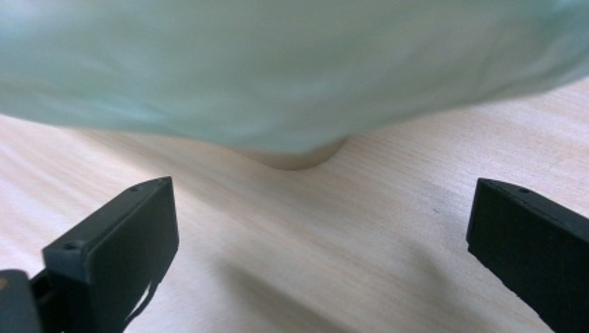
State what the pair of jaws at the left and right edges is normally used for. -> Gripping and holding objects.
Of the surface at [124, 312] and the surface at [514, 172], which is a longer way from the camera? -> The surface at [514, 172]
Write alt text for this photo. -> A blurry pale green item hangs over a light wood-grain surface between two black gripper fingers.
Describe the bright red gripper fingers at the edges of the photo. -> The gripper fingers are black, not red.
